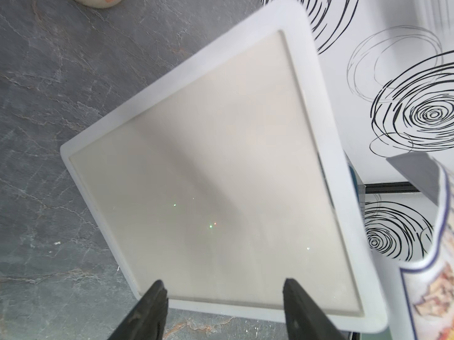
How far must the fingertips go to be at the smooth white round-cornered holder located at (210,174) (cm)? A rough figure will do. Just the number. -> 6
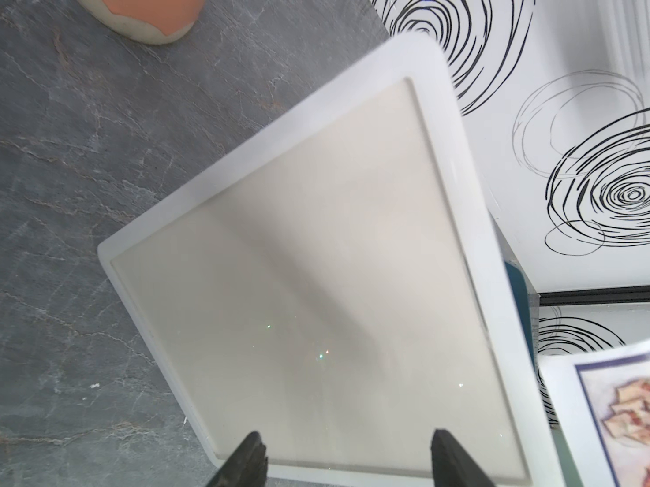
How far must the fingertips go to be at the orange mug (cm)? A rough figure will do. Just the number. -> 27
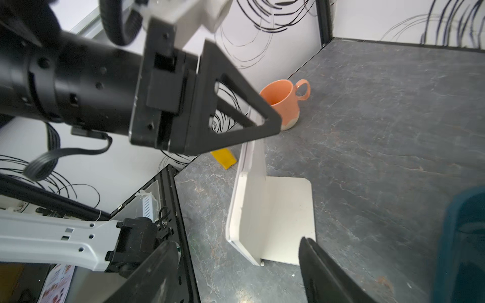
How far must the fingertips go to be at the orange mug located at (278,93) (cm)? A rough figure will do. Just the number. -> 42
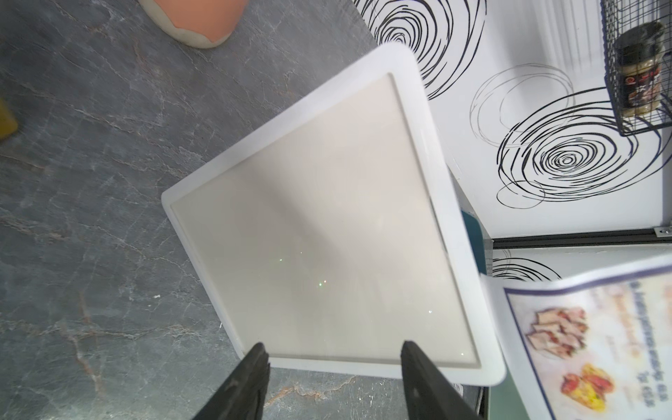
How far must the fingertips go to be at the orange mug (cm)? A rough figure will do. Just the number. -> 26
